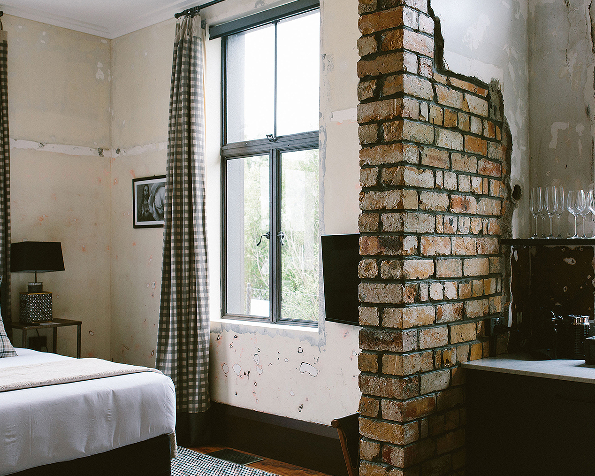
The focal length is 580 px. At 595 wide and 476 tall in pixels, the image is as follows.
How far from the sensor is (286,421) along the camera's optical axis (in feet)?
13.0

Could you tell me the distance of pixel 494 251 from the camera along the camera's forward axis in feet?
8.84

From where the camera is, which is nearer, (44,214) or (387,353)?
(387,353)

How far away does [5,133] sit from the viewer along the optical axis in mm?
4752

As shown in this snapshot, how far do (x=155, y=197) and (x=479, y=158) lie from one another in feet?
10.4

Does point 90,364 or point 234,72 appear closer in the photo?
point 90,364

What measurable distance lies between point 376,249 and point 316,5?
91.1 inches

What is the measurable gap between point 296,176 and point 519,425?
237 centimetres

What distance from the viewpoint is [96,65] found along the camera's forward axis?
5467 millimetres

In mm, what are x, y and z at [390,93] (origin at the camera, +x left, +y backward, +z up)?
(-352, -2176, 546)

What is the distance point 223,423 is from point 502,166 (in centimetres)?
283

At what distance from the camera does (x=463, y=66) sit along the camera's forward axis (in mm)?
2508

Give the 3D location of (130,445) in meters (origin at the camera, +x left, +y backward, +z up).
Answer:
(0.93, -3.25, -1.16)

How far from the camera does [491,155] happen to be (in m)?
2.69

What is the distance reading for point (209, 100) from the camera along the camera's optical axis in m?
4.60

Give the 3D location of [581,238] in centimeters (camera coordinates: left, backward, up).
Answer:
(-127, -258, 0)

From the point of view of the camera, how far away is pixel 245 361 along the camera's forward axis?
4239 millimetres

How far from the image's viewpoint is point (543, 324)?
268cm

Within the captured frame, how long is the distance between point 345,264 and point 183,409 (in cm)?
184

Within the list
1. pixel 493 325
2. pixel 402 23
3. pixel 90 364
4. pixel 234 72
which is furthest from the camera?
pixel 234 72

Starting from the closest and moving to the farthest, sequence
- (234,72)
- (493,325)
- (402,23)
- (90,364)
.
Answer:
(402,23) → (493,325) → (90,364) → (234,72)

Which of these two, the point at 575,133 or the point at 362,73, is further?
the point at 575,133

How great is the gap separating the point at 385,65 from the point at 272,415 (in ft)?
8.88
